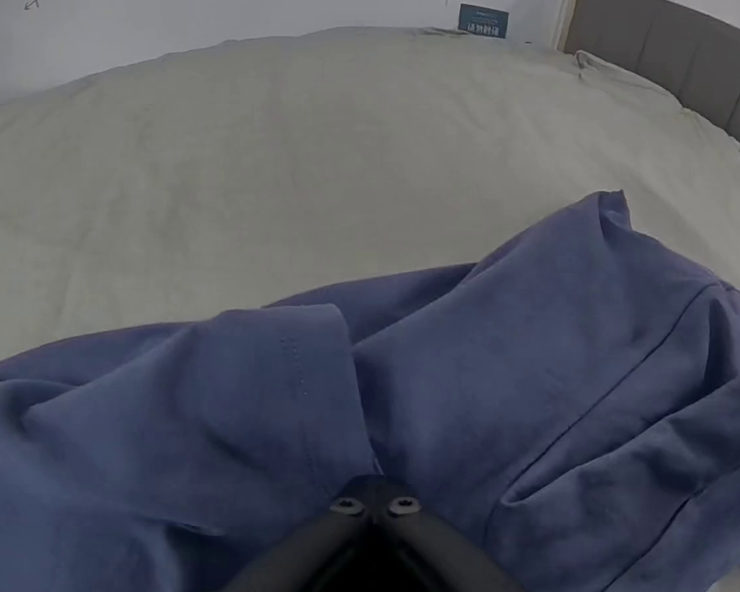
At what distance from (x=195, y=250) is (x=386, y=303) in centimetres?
11.0

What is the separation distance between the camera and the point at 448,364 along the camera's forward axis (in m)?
0.13

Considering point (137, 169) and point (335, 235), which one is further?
point (137, 169)

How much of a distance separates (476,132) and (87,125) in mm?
441

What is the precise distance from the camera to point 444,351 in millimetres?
133

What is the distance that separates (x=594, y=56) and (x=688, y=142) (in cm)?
48.6

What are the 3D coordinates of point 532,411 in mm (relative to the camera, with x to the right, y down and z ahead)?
(59, 42, 124)

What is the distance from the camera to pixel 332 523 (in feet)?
0.25

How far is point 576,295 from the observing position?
15.8 cm

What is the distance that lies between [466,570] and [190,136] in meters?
0.35

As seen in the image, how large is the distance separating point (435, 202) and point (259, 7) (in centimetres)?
93.3

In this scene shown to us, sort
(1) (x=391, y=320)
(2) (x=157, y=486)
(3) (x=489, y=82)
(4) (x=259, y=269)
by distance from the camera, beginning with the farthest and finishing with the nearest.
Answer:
1. (3) (x=489, y=82)
2. (4) (x=259, y=269)
3. (1) (x=391, y=320)
4. (2) (x=157, y=486)

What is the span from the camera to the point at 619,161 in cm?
34.0

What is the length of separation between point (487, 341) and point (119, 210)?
23.8cm

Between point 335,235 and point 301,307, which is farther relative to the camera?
point 335,235

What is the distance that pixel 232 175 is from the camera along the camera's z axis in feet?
0.80

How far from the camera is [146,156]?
264 mm

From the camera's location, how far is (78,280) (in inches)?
6.67

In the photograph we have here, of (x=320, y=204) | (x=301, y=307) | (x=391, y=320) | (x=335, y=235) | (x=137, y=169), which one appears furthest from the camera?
(x=137, y=169)

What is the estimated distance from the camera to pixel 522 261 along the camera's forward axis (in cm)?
16.4

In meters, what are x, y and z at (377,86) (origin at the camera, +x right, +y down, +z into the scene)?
(0.008, -0.251, 0.405)

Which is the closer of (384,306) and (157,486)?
(157,486)

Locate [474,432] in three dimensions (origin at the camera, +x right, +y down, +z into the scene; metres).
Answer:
(0.036, 0.046, 0.118)
